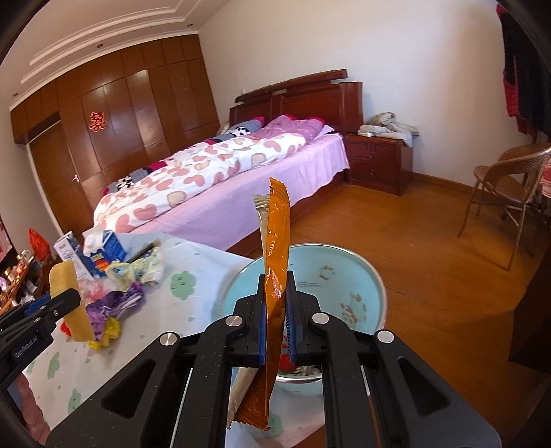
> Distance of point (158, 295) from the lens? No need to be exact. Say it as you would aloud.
Two hundred eighty-seven millimetres.
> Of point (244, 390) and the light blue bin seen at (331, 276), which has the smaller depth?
Point (244, 390).
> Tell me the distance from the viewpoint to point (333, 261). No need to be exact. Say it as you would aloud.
Three hundred thirty-four millimetres.
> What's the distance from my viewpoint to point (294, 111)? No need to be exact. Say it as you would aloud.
Two thousand twenty-three millimetres.
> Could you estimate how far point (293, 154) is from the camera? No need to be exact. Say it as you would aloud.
One thousand four hundred sixteen millimetres.
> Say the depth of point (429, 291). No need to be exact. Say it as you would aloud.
Seven hundred seventy-five millimetres.
